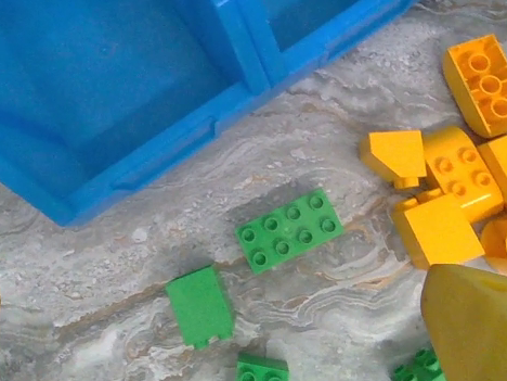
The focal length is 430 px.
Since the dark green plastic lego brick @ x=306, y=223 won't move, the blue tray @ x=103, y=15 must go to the right in the image to meet it.
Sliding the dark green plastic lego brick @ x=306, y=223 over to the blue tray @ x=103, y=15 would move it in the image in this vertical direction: up.
